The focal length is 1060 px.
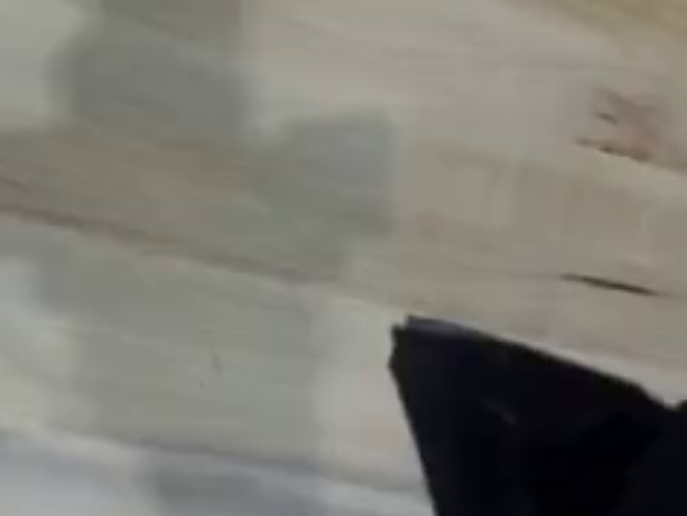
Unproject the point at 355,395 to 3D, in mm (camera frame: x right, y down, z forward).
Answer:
(4, 63, 496)

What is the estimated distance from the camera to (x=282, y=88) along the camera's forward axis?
1.476 ft

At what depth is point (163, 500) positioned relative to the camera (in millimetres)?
478

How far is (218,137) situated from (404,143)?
83mm

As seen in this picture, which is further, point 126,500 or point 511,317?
point 511,317

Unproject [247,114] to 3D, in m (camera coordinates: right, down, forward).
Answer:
(-0.041, -0.061, 0.448)

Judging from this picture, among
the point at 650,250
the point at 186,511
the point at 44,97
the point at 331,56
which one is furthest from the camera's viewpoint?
the point at 650,250

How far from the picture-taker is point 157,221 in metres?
0.45

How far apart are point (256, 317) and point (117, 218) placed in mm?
78

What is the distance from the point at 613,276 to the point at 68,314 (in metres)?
0.25

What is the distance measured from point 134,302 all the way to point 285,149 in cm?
9.3

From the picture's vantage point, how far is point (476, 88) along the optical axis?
1.571ft

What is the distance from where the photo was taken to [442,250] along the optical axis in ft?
1.62

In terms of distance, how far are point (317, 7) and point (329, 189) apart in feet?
0.26

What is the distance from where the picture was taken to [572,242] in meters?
0.51

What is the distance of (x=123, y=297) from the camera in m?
0.45

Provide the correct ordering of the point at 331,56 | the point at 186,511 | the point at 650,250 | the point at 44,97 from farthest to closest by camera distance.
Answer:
the point at 650,250
the point at 186,511
the point at 331,56
the point at 44,97

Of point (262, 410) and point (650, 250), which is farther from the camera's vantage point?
point (650, 250)

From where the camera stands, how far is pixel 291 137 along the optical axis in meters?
0.46

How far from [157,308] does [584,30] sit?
221mm

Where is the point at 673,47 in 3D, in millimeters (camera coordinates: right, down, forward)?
(142, -93, 505)

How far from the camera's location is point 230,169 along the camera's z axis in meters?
0.45

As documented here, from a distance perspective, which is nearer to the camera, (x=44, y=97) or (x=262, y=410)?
(x=44, y=97)
